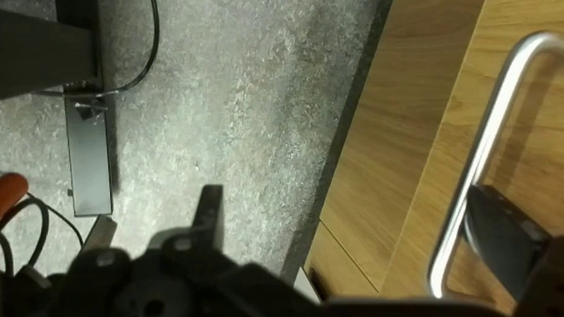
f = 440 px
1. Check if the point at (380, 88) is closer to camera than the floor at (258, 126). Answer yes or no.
Yes.
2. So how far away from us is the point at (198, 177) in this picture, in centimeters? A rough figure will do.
Roughly 92cm.
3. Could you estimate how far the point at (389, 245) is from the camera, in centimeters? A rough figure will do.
62cm from the camera.
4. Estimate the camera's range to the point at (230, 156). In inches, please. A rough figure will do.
Around 36in.
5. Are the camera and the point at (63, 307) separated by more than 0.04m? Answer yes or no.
Yes.
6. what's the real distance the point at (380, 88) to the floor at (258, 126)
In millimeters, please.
They're about 267mm apart.
